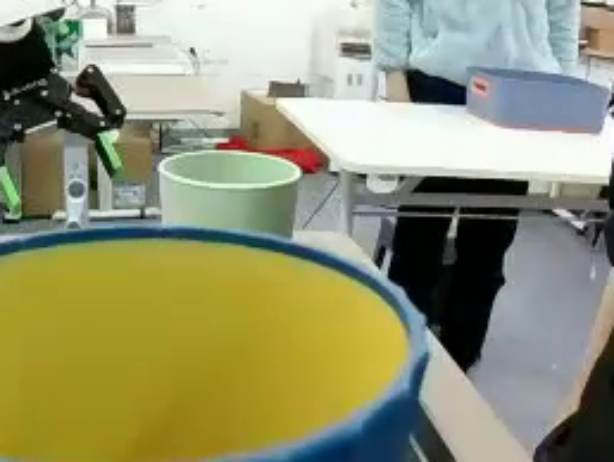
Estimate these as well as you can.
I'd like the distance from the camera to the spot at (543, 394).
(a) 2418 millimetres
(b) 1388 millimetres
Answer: a
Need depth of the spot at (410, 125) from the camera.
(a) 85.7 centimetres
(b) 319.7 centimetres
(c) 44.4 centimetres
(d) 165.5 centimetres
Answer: d
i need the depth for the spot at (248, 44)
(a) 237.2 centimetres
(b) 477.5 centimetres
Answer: b
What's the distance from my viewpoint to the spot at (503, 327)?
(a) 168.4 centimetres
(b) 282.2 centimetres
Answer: b
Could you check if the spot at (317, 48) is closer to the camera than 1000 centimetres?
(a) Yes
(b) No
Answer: a
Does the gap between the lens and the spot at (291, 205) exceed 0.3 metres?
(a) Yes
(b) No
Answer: a
